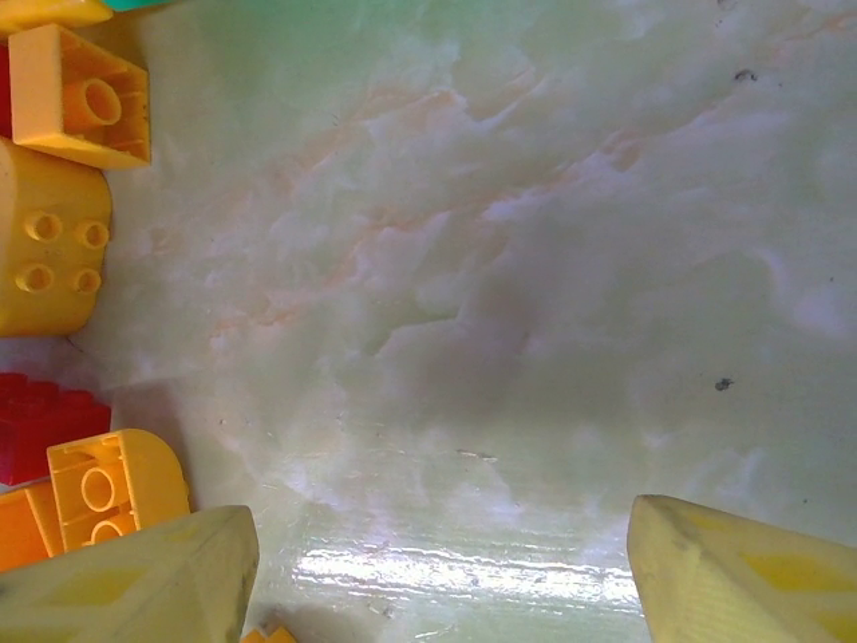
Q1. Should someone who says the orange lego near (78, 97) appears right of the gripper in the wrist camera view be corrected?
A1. yes

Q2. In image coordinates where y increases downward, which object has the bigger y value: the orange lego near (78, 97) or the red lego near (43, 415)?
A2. the red lego

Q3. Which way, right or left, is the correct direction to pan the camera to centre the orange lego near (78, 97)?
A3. left

